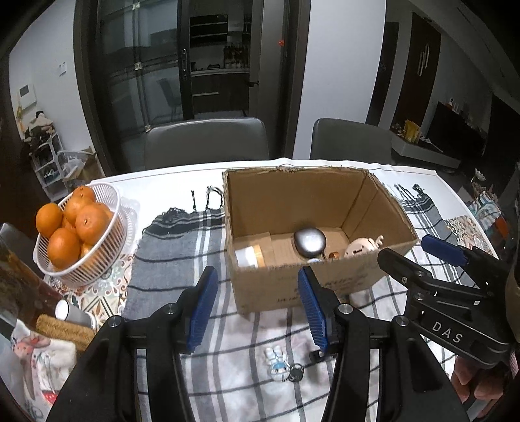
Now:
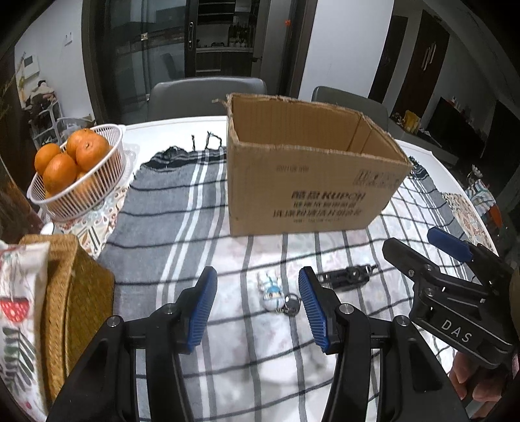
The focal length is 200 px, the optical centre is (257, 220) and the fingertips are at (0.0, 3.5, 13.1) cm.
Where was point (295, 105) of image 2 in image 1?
[297, 173]
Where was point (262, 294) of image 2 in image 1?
[269, 367]
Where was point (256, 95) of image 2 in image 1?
[253, 168]
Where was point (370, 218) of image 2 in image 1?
[373, 281]
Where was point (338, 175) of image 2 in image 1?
[341, 271]
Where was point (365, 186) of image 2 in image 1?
[367, 270]
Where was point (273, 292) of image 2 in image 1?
[279, 368]
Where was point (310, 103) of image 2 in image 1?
[312, 166]
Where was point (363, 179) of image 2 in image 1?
[366, 266]
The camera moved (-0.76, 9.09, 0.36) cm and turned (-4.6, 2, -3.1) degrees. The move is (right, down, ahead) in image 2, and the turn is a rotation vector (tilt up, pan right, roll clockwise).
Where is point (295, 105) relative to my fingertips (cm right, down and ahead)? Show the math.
Match in image 1: (297, 173)
Lens distortion: too large to triangulate
Depth by eye ≈ 26.2 cm
Right of the camera ≈ 5.7 cm
Down from the camera ≈ -17.5 cm
From the fingertips = (right, down, depth) - fingertips = (5.7, -17.5, 26.2) - (0.0, 3.5, 13.1) = (5.7, -21.0, 13.1) cm
Would the fingertips close on that exact spot? no
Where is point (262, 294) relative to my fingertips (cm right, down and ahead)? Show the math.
Match in image 1: (269, 367)
Lens distortion: too large to triangulate
Depth by eye ≈ 21.8 cm
Right of the camera ≈ 0.6 cm
Down from the camera ≈ 8.4 cm
From the fingertips = (right, down, depth) - fingertips = (0.6, 8.4, 21.8) - (0.0, 3.5, 13.1) = (0.6, 4.9, 8.7) cm
Would the fingertips close on that exact spot? no
